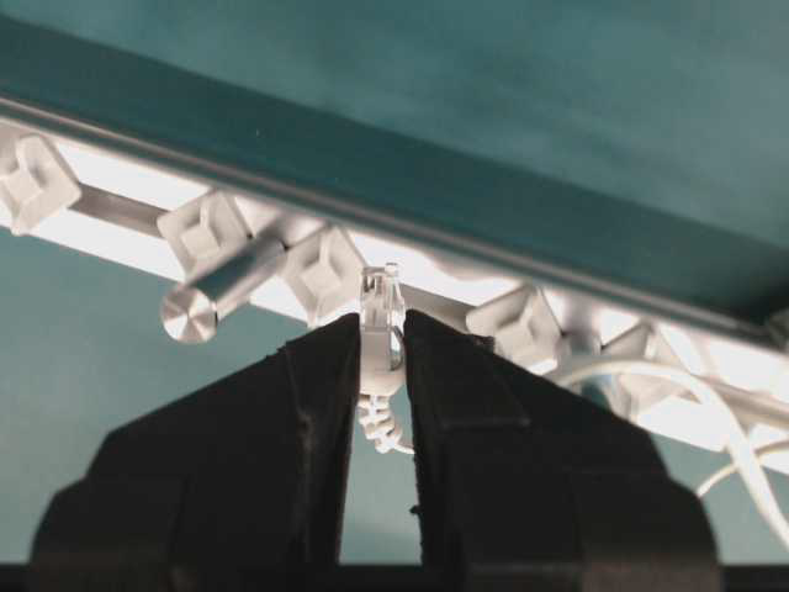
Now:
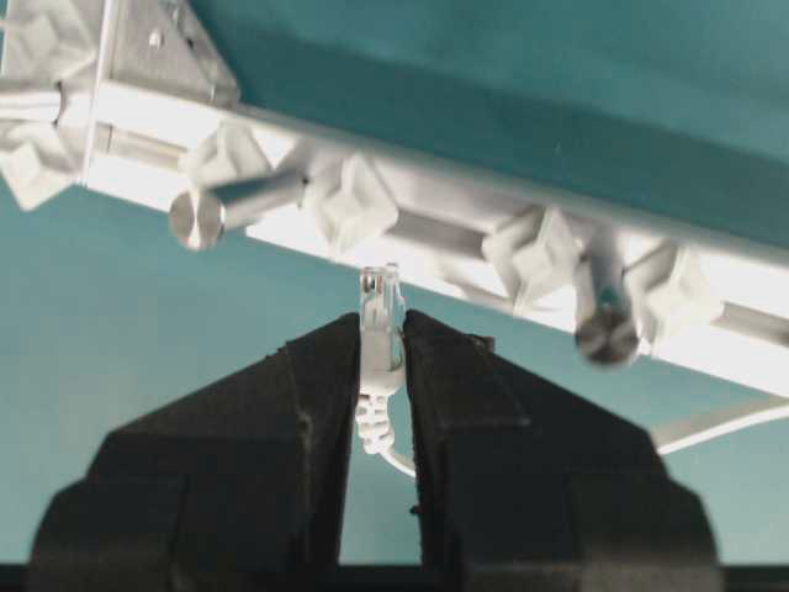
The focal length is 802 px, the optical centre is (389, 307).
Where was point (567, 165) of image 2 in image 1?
[266, 145]
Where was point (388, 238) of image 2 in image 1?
[75, 212]
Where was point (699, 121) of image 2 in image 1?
[382, 106]
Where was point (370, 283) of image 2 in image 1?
moved
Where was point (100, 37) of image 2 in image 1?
out of view
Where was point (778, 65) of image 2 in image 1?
[448, 56]
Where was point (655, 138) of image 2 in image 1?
[343, 121]
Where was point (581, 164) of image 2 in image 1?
[278, 144]
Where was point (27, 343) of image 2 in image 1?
out of view
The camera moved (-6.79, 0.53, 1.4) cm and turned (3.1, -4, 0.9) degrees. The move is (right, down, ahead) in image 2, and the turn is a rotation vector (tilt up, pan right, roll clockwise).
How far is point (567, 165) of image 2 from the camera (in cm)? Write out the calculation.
In image 1: (266, 145)
Lens distortion: small
Corrected for the turn = (266, 145) rotated by (-3.1, 4, -0.9) degrees = (322, 192)
Shift in x = 322 - 567 = -245 px
Pixels from centre = 322 - 389 = -67 px
Depth = (focal length * move right - pixels from centre * move ahead) / shift = (802 * (-6.79) - (-67) * 1.4) / (-245) = (-5445.58 - (-93.8)) / (-245) = -5351.78 / (-245) = 21.8 cm
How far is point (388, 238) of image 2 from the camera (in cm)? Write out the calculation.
In image 1: (75, 212)
Lens distortion: small
Corrected for the turn = (75, 212) rotated by (-3.1, 4, -0.9) degrees = (138, 262)
Shift in x = 138 - 388 = -250 px
Pixels from centre = 138 - 389 = -251 px
Depth = (focal length * move right - pixels from centre * move ahead) / shift = (802 * (-6.79) - (-251) * 1.4) / (-250) = (-5445.58 - (-351.4)) / (-250) = -5094.18 / (-250) = 20.4 cm
